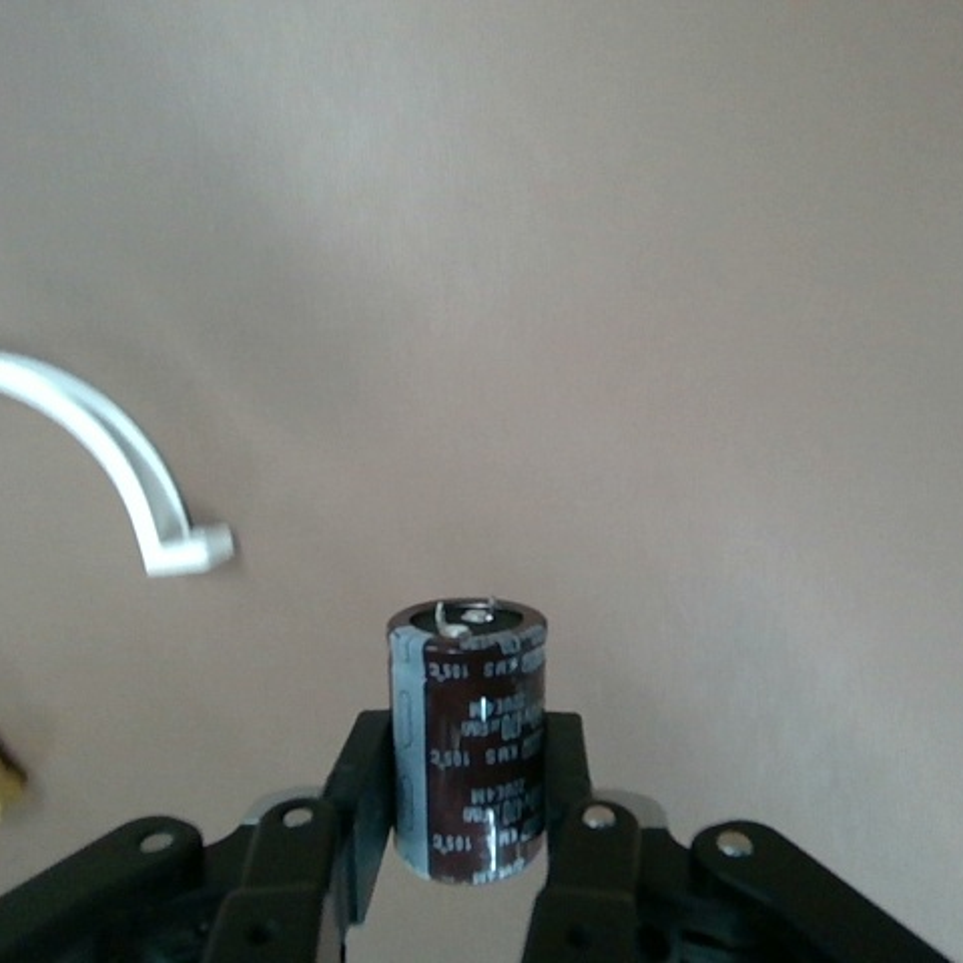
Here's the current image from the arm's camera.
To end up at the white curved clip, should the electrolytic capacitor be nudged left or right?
Left.

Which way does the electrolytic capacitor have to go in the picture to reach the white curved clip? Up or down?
Up.

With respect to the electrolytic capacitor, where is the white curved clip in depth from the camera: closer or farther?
Farther.

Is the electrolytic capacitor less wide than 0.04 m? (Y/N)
Y.

